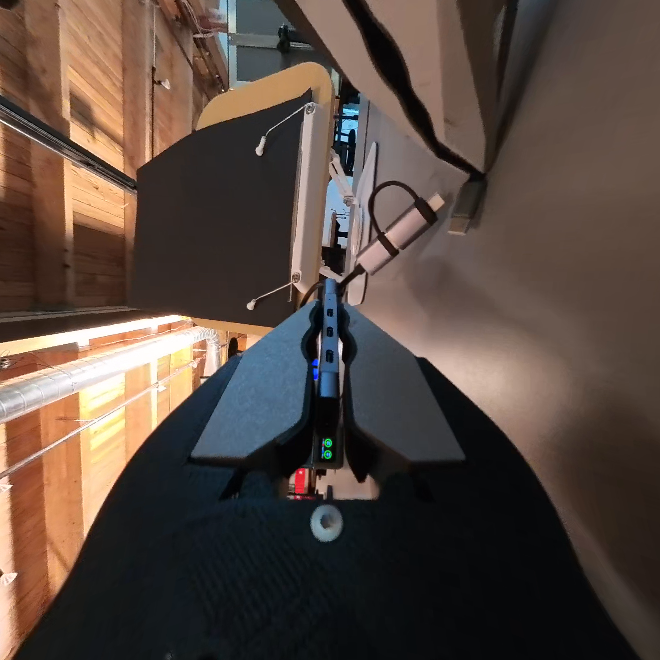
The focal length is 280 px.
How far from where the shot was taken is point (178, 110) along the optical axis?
4657mm

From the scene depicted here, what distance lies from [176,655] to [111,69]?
529.9 cm

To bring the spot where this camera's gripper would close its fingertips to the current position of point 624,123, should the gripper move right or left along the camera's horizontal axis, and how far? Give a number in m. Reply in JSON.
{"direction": "right", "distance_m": 0.071}

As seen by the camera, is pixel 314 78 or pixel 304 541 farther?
pixel 314 78

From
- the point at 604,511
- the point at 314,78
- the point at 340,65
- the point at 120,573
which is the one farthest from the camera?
the point at 314,78

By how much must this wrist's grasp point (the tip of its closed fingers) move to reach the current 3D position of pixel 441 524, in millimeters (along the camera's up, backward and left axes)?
(-50, 103, -20)

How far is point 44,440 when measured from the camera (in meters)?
2.789

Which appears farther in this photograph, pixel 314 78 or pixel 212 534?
pixel 314 78

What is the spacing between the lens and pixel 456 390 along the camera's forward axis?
8.2cm

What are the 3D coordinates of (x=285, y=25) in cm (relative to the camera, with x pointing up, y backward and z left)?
(77.4, -70.5, 11.2)

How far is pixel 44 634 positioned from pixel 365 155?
56.6 cm

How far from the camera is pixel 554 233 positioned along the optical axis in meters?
0.084

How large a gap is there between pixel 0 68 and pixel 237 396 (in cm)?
397.6

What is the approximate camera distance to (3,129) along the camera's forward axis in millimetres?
2275

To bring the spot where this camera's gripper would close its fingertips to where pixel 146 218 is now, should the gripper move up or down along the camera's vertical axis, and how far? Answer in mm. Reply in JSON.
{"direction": "up", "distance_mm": 203}

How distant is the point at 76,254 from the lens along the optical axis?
3.057m

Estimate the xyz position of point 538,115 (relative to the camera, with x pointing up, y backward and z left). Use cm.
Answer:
(7.3, -9.4, -7.1)

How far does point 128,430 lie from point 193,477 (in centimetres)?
515.6

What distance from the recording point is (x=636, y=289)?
0.201 feet

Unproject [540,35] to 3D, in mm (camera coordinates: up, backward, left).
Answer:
(102, -96, -73)

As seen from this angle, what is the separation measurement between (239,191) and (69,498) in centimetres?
408.0

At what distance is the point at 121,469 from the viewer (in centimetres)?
399.5

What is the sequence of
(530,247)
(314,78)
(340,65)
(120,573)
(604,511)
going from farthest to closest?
(314,78), (340,65), (530,247), (604,511), (120,573)

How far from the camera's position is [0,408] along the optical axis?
5.505ft

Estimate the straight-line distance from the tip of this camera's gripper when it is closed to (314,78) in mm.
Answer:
338

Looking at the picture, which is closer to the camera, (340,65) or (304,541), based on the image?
(304,541)

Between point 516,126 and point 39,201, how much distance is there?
3.820m
